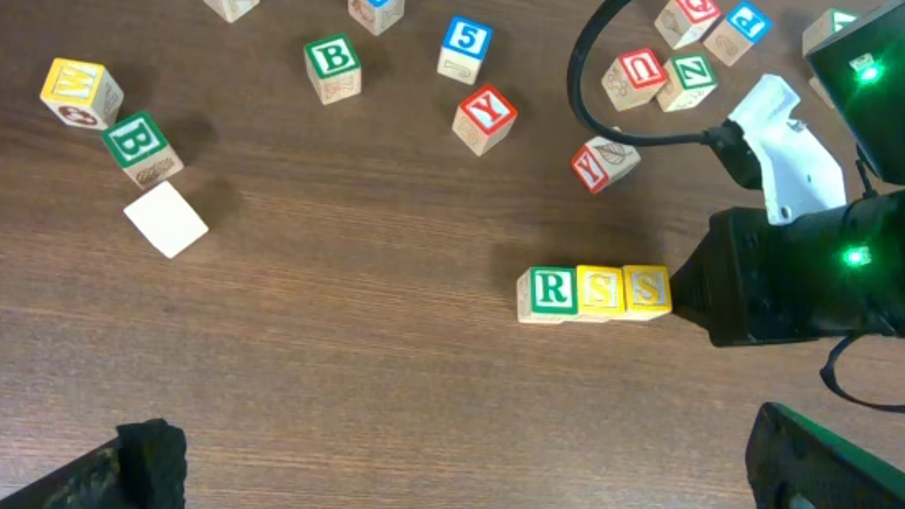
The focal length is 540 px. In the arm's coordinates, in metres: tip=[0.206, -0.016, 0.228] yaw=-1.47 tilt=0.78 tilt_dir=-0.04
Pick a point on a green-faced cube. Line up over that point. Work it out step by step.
Green-faced cube: at (335, 66)
Going straight down, the gripper lands at: (391, 434)
Gap right in the image: about -0.050 m
Gap up in the image: about 0.234 m
Image right, in the arm's axes = (cos(yaw), sin(yaw)) = (cos(-1.47), sin(-1.47)) = (0.101, -0.995)
Image up, in the arm's axes = (-sin(yaw), cos(yaw)) = (0.995, 0.101)
Move = gap right * image right + gap up * image up = -0.050 * (0.101, -0.995) + 0.234 * (0.995, 0.101) = (0.228, 0.073) m
New position = tip + move = (0.206, -0.016) + (0.228, 0.073) = (0.434, 0.057) m
Distance to move = sqrt(0.228^2 + 0.073^2) = 0.239 m
Lined up to begin with (within 0.02 m)? 0.239 >= 0.02, so no
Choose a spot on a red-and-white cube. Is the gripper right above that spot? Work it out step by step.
Red-and-white cube: at (485, 119)
Going straight down, the gripper lands at: (391, 434)
Gap right in the image: about 0.053 m
Gap up in the image: about 0.204 m
Image right, in the arm's axes = (cos(yaw), sin(yaw)) = (cos(-1.47), sin(-1.47)) = (0.101, -0.995)
Image up, in the arm's axes = (-sin(yaw), cos(yaw)) = (0.995, 0.101)
Move = gap right * image right + gap up * image up = 0.053 * (0.101, -0.995) + 0.204 * (0.995, 0.101) = (0.208, -0.032) m
New position = tip + move = (0.206, -0.016) + (0.208, -0.032) = (0.414, -0.048) m
Distance to move = sqrt(0.208^2 + (-0.032)^2) = 0.210 m
Lined up (within 0.02 m)? 0.210 >= 0.02, so no
